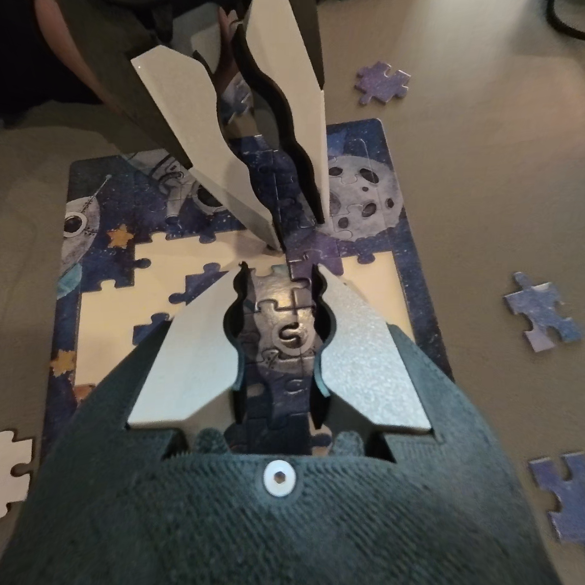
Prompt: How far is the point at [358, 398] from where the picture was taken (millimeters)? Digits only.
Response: 69

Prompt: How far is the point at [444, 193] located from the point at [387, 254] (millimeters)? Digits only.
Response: 56

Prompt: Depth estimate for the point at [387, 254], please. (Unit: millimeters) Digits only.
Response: 163

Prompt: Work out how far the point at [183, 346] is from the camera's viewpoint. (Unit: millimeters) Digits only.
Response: 82

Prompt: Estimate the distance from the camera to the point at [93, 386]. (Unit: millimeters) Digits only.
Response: 144

